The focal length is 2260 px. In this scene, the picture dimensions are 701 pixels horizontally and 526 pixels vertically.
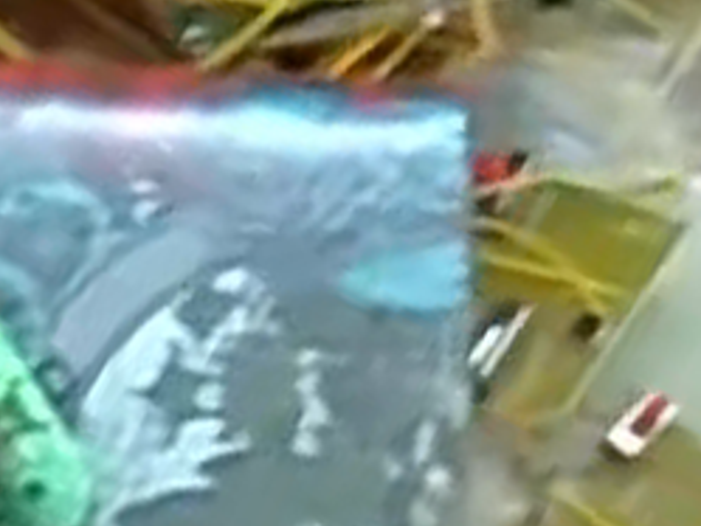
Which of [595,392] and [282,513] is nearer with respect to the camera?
[282,513]

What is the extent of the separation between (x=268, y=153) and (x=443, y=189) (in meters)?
0.02

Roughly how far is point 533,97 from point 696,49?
0.101 feet

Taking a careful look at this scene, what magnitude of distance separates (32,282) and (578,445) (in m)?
0.12

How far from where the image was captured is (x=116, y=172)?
0.28 meters

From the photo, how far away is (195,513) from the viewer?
0.875ft

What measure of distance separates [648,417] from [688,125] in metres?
0.06

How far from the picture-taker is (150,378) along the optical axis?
0.27 meters

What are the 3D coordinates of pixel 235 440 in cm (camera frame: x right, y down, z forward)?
(-1.4, 2.1, 27.0)

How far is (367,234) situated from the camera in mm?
280

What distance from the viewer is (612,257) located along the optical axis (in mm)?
364

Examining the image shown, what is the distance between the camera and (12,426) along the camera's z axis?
259 mm

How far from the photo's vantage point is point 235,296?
27.6 cm

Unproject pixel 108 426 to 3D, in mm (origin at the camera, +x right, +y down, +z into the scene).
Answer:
(-29, 19, 269)

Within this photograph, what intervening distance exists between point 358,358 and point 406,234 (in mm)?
17

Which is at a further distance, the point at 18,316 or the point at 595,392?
the point at 595,392

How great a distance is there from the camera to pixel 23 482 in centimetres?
26.0

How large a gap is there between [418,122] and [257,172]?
2.2 cm

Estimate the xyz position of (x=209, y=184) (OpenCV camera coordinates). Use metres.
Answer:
(-0.017, -0.010, 0.280)

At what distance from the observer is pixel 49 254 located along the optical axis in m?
0.28
